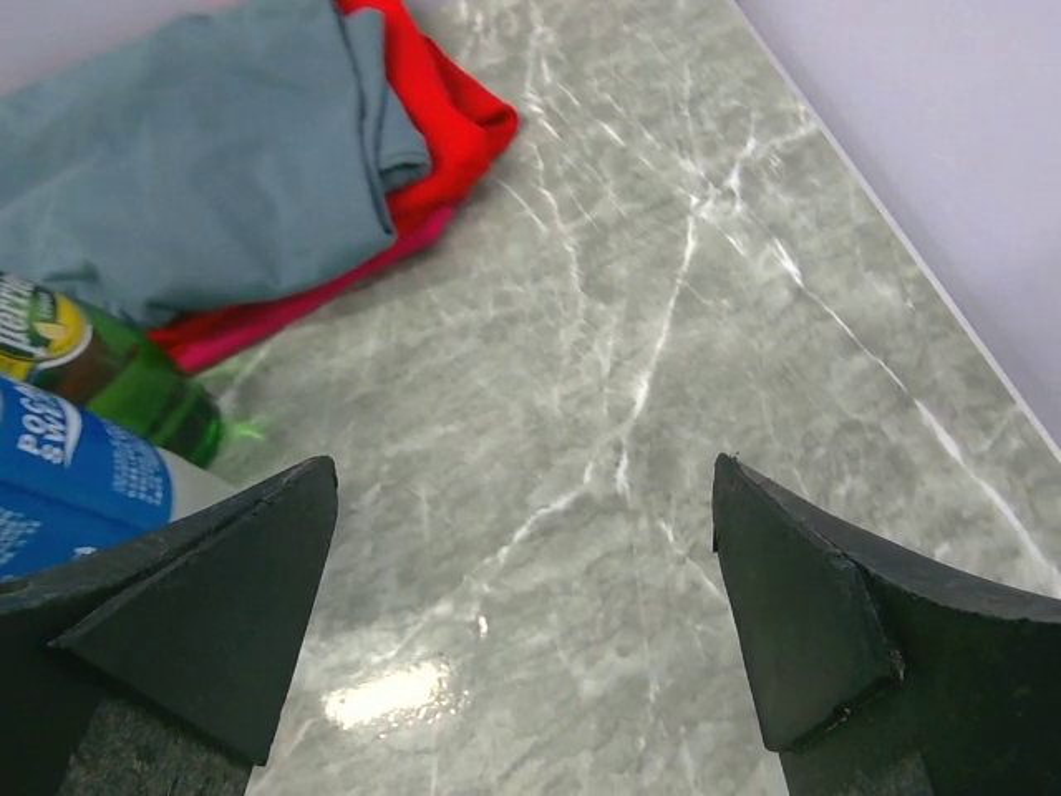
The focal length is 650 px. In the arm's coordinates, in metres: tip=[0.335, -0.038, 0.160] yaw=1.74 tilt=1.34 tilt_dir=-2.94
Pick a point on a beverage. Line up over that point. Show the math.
Beverage: pixel (68, 349)
Going straight down, the gripper lands at: (588, 590)
Gap right in the picture ≈ -0.188 m
Gap up in the picture ≈ 0.076 m
Picture right, in the arm's axes = (cos(yaw), sin(yaw)) = (cos(1.74), sin(1.74)) = (-0.168, 0.986)
Picture up, in the arm's axes = (-sin(yaw), cos(yaw)) = (-0.986, -0.168)
Move = gap right × picture right + gap up × picture up = -0.188 × (-0.168, 0.986) + 0.076 × (-0.986, -0.168) = (-0.043, -0.198) m
Goal = tip + move = (0.335, -0.038) + (-0.043, -0.198) = (0.292, -0.236) m
Length of the move = √((-0.043)² + (-0.198)²) = 0.203 m
Already lined up (within 0.02 m)? 0.203 ≥ 0.02, so no
